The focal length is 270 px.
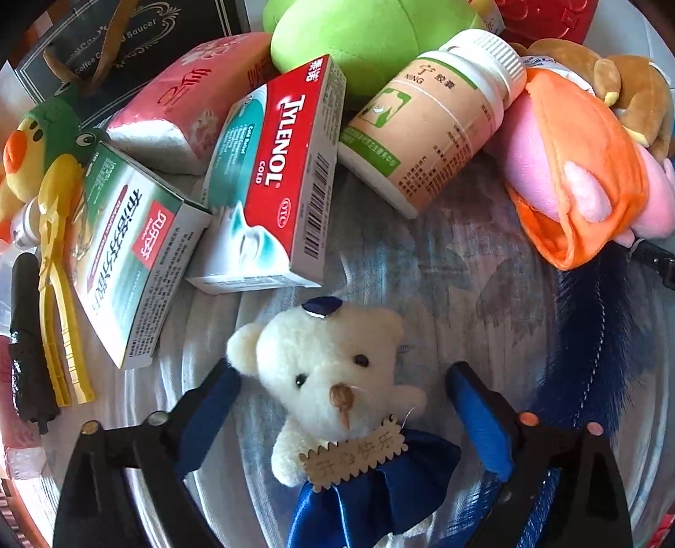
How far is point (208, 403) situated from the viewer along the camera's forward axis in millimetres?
79

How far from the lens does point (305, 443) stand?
7.7cm

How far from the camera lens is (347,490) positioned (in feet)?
0.224

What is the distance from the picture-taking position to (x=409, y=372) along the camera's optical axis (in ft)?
0.410

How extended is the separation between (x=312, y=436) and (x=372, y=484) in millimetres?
27

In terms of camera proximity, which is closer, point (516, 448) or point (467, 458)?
point (516, 448)

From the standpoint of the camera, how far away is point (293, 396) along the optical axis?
8.2 cm

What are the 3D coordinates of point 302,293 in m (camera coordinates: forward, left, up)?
(0.133, 0.017, -0.009)

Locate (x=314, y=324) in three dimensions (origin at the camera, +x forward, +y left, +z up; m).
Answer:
(0.087, 0.008, -0.017)

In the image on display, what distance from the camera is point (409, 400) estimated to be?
0.295 feet

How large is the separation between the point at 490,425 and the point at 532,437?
0.016 metres

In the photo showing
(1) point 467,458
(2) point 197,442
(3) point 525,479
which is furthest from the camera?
(1) point 467,458

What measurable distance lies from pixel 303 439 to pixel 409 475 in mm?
40

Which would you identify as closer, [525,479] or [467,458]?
[525,479]

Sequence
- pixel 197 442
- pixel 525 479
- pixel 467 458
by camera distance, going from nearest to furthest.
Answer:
pixel 525 479 < pixel 197 442 < pixel 467 458

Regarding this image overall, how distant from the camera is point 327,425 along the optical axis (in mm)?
74

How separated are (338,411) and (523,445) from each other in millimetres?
57

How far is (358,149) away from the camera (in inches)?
4.52

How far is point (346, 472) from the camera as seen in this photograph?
71 millimetres

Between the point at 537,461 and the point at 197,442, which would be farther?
the point at 197,442

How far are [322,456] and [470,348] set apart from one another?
0.096m

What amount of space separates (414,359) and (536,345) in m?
0.083

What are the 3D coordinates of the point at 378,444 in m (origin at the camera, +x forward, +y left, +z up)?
(0.077, -0.014, -0.057)
